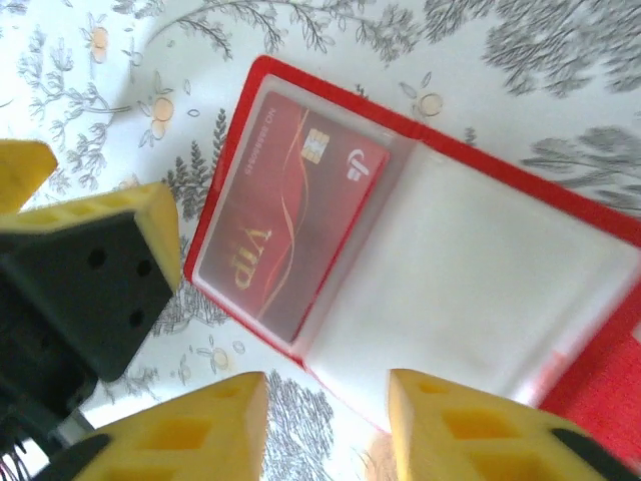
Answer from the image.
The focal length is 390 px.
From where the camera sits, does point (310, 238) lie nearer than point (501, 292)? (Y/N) N
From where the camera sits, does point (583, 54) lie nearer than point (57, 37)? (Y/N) Y
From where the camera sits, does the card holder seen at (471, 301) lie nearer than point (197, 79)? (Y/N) Y
